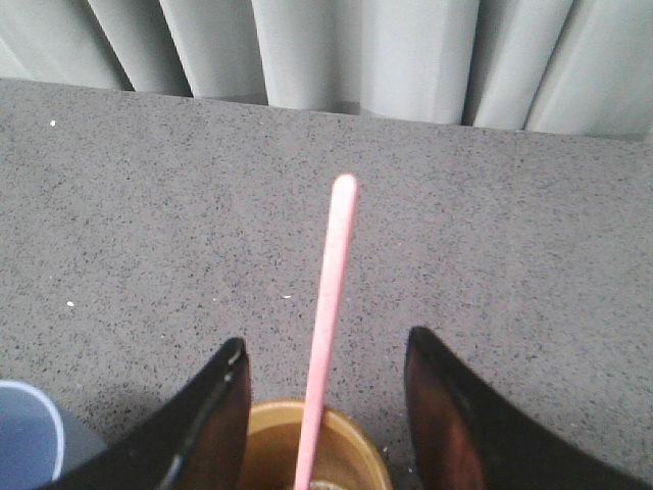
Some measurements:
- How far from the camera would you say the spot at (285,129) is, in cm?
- 47 cm
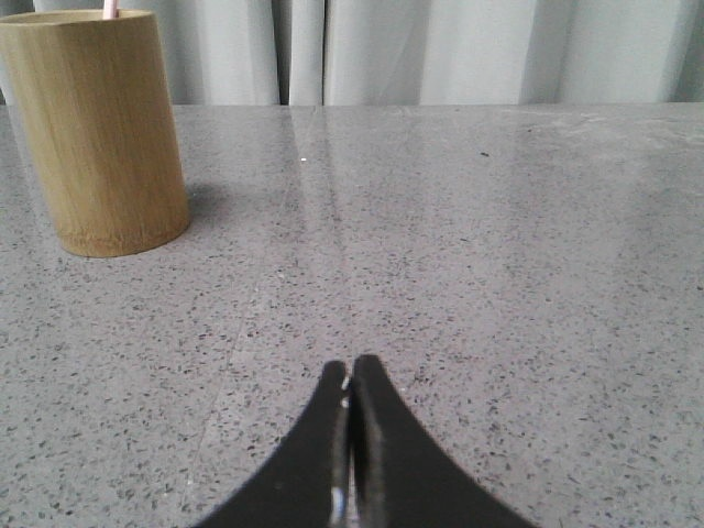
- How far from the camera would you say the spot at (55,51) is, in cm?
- 26 cm
